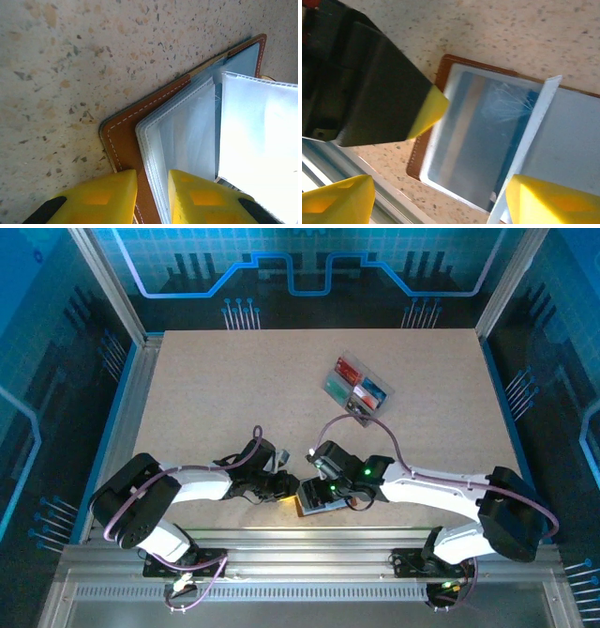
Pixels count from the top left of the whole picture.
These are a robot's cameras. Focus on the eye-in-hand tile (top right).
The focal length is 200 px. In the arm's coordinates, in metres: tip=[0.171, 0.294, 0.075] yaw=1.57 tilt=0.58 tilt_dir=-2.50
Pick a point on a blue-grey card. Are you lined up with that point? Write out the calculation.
Blue-grey card: pixel (482, 139)
Going straight down, the gripper lands at: (468, 156)
Offset right in the picture ≈ 0.010 m
Offset up in the picture ≈ 0.013 m
Picture right, in the arm's axes = (cos(yaw), sin(yaw)) = (cos(1.57), sin(1.57)) = (0.001, 1.000)
Picture up, in the arm's axes = (-sin(yaw), cos(yaw)) = (-1.000, 0.001)
Move = offset right × picture right + offset up × picture up = 0.010 × (0.001, 1.000) + 0.013 × (-1.000, 0.001) = (-0.013, 0.010) m
New position = tip + move = (0.171, 0.294) + (-0.013, 0.010) = (0.158, 0.304) m
Distance to move = √((-0.013)² + 0.010²) = 0.016 m
Lined up (within 0.02 m)? 0.016 < 0.02, so yes
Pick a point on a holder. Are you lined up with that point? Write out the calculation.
Holder: pixel (426, 155)
Going straight down, the gripper lands at: (468, 156)
Offset right in the picture ≈ -0.037 m
Offset up in the picture ≈ -0.003 m
Picture right, in the arm's axes = (cos(yaw), sin(yaw)) = (cos(1.57), sin(1.57)) = (0.001, 1.000)
Picture up, in the arm's axes = (-sin(yaw), cos(yaw)) = (-1.000, 0.001)
Move = offset right × picture right + offset up × picture up = -0.037 × (0.001, 1.000) + (-0.003) × (-1.000, 0.001) = (0.003, -0.037) m
New position = tip + move = (0.171, 0.294) + (0.003, -0.037) = (0.174, 0.257) m
Distance to move = √(0.003² + (-0.037)²) = 0.037 m
Lined up (within 0.02 m)? 0.037 ≥ 0.02, so no
